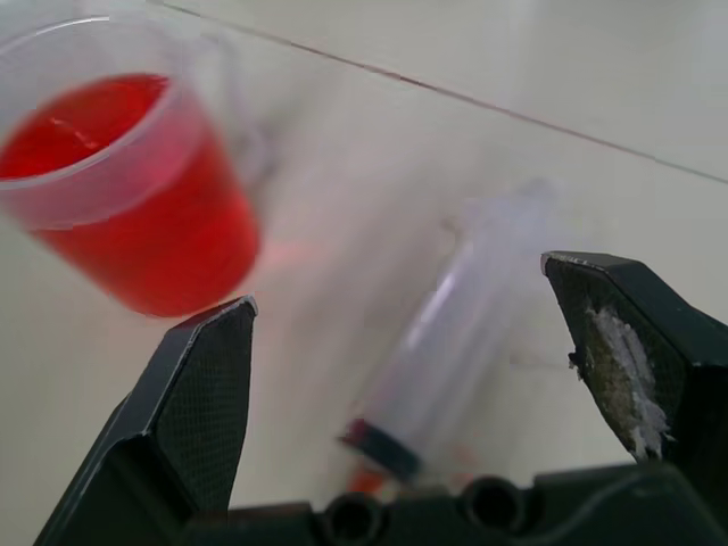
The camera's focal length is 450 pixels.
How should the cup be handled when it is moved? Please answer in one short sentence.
Grip it gently and keep it upright so that the liquid does not spill.
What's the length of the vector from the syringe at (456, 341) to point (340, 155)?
about 120mm
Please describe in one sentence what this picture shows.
The picture shows a clear plastic cup containing red liquid and a blurred, transparent syringe on a pale surface, with the black fingers of a gripper in the foreground.
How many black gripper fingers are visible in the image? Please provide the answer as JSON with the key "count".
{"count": 2}
